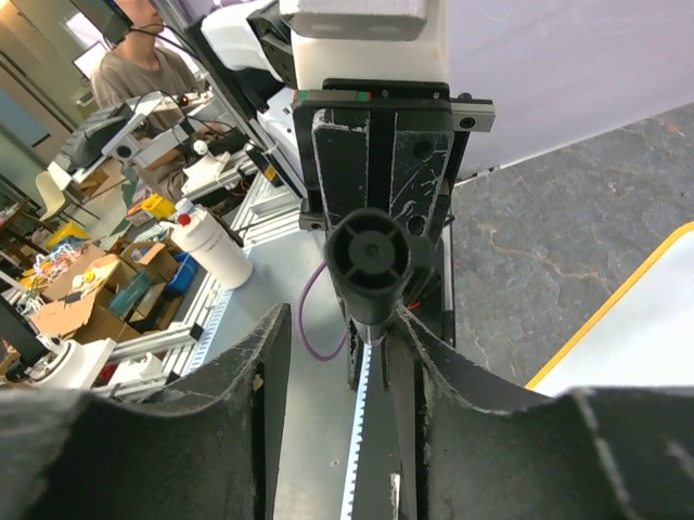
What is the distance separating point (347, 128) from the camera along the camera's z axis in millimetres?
153

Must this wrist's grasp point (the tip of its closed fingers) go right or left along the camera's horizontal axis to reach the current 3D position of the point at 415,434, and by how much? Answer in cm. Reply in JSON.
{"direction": "right", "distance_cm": 1.7}

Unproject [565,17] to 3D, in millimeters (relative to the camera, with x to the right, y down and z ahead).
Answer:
(321, -354, 610)

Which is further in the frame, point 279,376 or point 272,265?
point 272,265

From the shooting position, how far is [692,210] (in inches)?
19.22

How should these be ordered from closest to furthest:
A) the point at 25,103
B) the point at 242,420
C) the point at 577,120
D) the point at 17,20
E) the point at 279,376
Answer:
the point at 242,420, the point at 279,376, the point at 577,120, the point at 17,20, the point at 25,103

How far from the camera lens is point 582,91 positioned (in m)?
0.68

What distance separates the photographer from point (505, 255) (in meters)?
0.59

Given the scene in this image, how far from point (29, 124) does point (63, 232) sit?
1036mm

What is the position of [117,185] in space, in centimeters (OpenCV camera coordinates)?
(-249.7, -82.3, 461.9)

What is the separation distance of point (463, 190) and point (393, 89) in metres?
0.61

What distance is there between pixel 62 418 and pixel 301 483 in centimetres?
53.6

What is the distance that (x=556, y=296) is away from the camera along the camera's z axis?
0.50 metres

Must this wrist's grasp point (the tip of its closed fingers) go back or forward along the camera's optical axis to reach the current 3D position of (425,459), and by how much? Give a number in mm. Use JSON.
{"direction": "back", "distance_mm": 70}

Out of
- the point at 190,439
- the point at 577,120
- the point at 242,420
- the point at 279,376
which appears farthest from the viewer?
the point at 577,120

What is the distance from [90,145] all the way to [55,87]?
162.43 inches

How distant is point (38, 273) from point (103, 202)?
1490 millimetres

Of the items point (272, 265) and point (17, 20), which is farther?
point (17, 20)

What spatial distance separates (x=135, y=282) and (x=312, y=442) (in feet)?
8.53

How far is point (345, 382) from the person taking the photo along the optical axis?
1.886 feet

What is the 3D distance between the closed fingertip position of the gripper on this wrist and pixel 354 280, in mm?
62

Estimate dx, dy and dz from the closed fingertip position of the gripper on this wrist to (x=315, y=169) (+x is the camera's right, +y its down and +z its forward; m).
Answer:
(-0.011, -0.058, 0.037)

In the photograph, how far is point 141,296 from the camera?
2764 mm

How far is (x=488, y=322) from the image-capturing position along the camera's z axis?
52.7cm

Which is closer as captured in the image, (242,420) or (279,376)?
(242,420)

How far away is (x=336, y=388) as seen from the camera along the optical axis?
577mm

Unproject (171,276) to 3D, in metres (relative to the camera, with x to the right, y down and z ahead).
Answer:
(-1.239, 0.115, 3.023)
